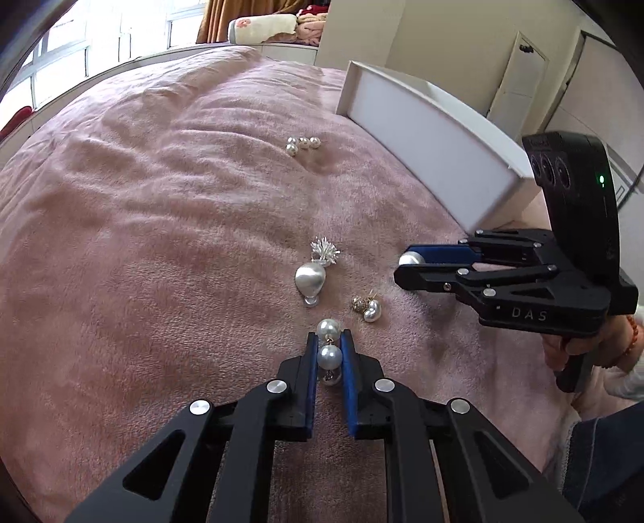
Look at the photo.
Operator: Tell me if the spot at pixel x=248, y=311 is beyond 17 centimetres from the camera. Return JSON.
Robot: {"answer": false}
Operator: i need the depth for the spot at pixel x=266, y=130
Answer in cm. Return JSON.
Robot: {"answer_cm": 21.6}
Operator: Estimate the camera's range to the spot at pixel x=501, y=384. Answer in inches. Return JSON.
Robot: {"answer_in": 5.7}
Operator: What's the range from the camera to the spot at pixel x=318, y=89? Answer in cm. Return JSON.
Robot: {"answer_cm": 39.8}
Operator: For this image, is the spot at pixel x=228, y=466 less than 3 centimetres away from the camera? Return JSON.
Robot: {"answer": false}
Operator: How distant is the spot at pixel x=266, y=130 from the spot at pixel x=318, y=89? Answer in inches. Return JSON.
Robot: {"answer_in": 11.8}
